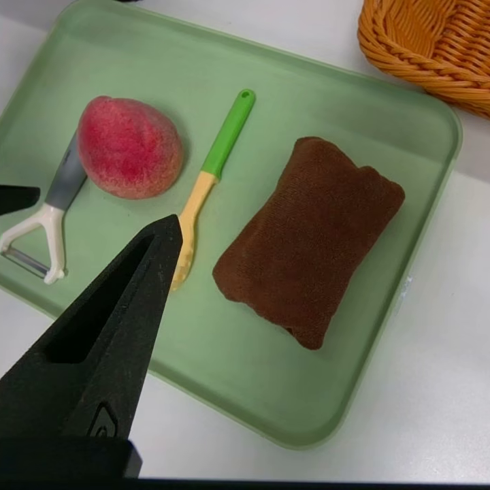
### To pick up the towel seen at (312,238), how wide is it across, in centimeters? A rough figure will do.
It's about 7 centimeters across.

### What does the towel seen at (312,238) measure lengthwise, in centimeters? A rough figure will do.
11 centimeters or so.

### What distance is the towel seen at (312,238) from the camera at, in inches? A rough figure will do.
Roughly 10 inches.

